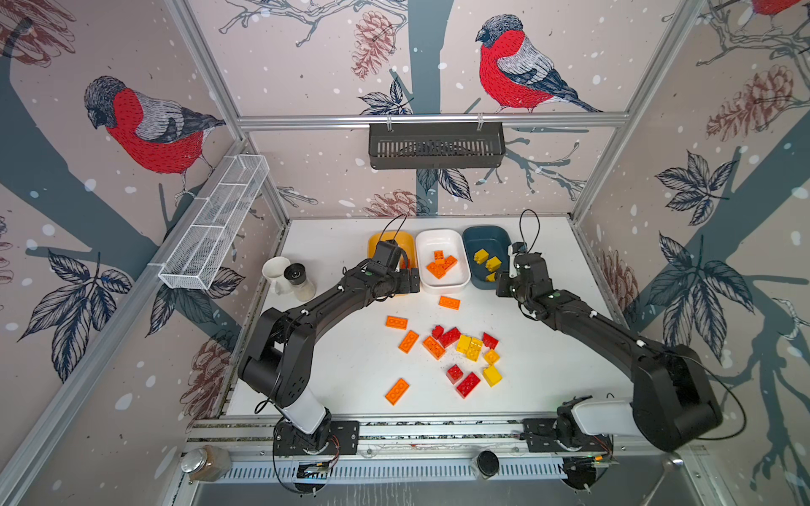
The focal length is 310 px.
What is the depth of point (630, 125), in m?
0.94
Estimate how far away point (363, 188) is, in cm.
117.9
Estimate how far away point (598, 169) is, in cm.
108.9
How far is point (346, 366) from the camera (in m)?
0.86
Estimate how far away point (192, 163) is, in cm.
79.1
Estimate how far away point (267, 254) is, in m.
1.18
